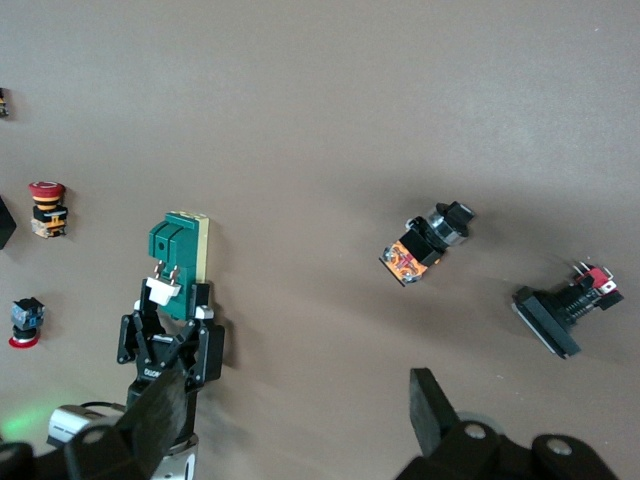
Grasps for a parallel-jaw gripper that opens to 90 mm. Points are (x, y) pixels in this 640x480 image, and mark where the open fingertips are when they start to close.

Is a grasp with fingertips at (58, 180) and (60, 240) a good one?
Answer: Yes

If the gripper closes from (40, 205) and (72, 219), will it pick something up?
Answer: Yes

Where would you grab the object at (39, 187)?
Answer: [[56, 179], [56, 239]]

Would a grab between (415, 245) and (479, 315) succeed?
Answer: No

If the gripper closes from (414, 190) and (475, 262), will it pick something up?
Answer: Yes

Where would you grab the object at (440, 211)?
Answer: [[403, 209], [452, 263]]

